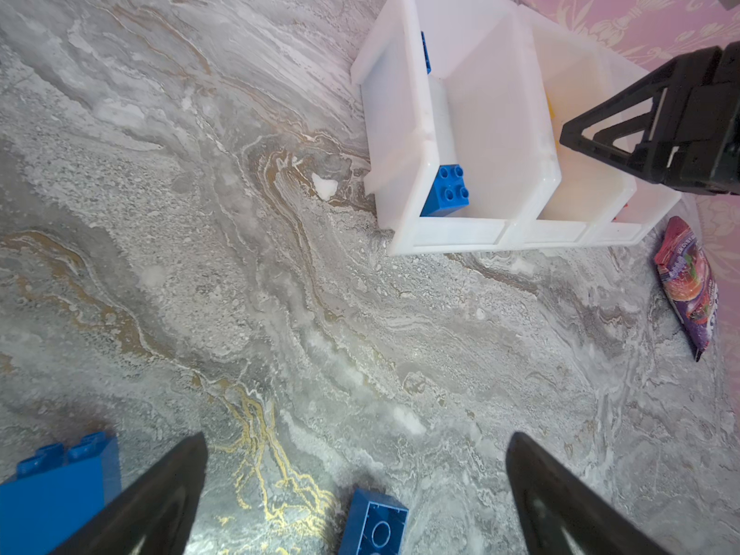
To tow the blue lego at (62, 486) over to the blue studded plastic brick at (376, 515), which way should the robot drag it, right or left? Answer: Right
Once the photo is flipped top to bottom, which side of the frame holds the blue lego at (62, 486), left or right? Answer: Left
